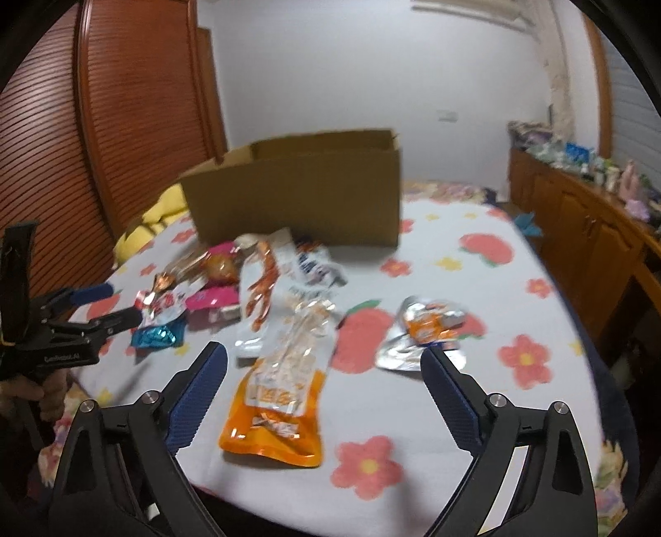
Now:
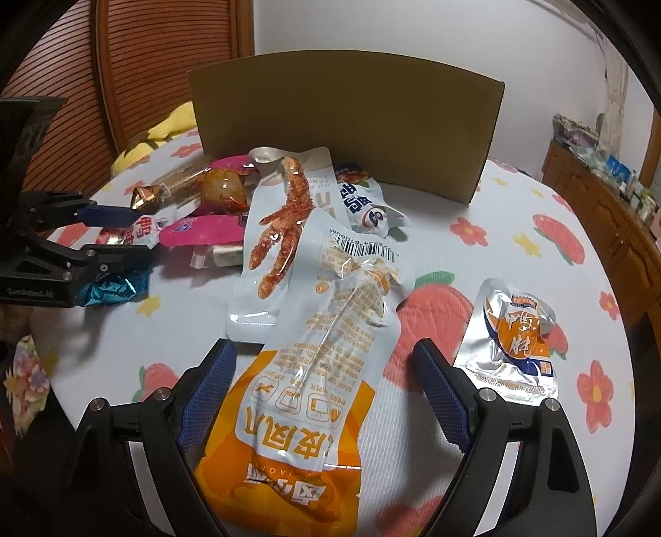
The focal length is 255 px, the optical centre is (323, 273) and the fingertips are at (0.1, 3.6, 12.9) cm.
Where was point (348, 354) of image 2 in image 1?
[304, 353]
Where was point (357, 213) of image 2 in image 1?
[309, 273]
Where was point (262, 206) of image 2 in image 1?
[248, 278]
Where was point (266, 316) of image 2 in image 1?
[258, 341]
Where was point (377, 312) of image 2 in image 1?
[319, 329]
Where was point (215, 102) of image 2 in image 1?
[204, 201]
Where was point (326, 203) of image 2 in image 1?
[289, 270]
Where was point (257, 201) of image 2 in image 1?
[245, 275]
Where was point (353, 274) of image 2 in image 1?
[303, 309]
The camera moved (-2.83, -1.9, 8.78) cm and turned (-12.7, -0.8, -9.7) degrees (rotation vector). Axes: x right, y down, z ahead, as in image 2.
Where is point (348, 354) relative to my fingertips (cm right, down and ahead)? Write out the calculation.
Match in image 1: (304, 353)
Lens distortion: small
Corrected for the turn = (304, 353) rotated by (12.7, 0.8, 9.7) degrees = (300, 290)
Parallax in y = 290 - 354 = -64 px
Pixels from centre = 290 - 273 = 17 px
Depth = (focal length * move down - pixels from centre * move ahead) / parallax = (255 * (-1.9) - 17 * 8.78) / (-64) = (-484.5 - 149.26) / (-64) = -633.76 / (-64) = 9.9 cm
Right of the camera ≈ 1.0 cm
Down from the camera ≈ 3.3 cm
Offset = (right, down, depth) - fingertips = (1.0, 3.3, 9.9) - (0.1, 3.6, 12.9) = (0.9, -0.3, -3.0) cm
Between the fingers? maybe
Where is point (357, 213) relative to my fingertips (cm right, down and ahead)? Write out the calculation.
Match in image 1: (309, 273)
Lens distortion: small
Corrected for the turn = (309, 273) rotated by (12.7, 0.8, 9.7) degrees = (317, 214)
Parallax in x = 317 - 357 = -40 px
Pixels from centre = 317 - 323 = -6 px
Depth = (focal length * move right - pixels from centre * move ahead) / parallax = (255 * (-2.83) - (-6) * 8.78) / (-40) = (-721.65 - (-52.68)) / (-40) = -668.97 / (-40) = 16.7 cm
Right of the camera = (x - centre x) * depth / focal length = (357 - 323) * 16.7 / 255 = 2.2 cm
Down from the camera = (y - centre y) * depth / focal length = (213 - 273) * 16.7 / 255 = -3.9 cm
Offset = (right, down, depth) - fingertips = (2.2, -3.9, 16.7) - (0.1, 3.6, 12.9) = (2.1, -7.5, 3.8) cm
Between the fingers? no
